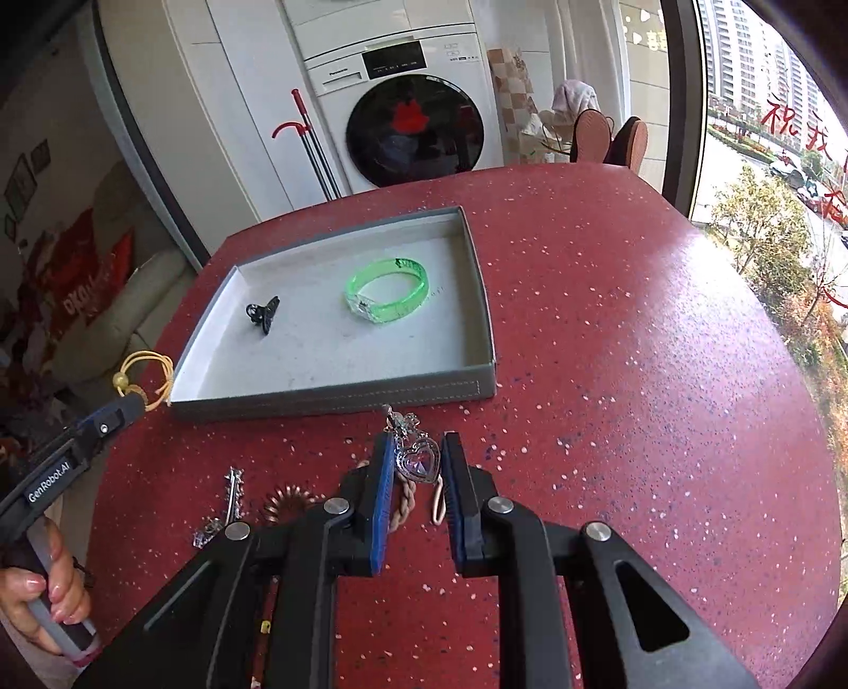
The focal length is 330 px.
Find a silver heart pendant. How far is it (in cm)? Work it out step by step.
Location: (418, 458)
Opposite edges: (405, 415), (424, 483)
Size in the image = √((424 − 405)² + (483 − 415)²) = 71 px
Physical size ≈ 3.0 cm
Depth = focal length × physical size / size in the image = 330 × 3.0 / 71 = 13.9 cm
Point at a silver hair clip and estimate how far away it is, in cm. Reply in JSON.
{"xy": [232, 503], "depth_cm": 19.4}
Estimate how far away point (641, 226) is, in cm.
29.0
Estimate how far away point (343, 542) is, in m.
0.066
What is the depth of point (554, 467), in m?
0.174
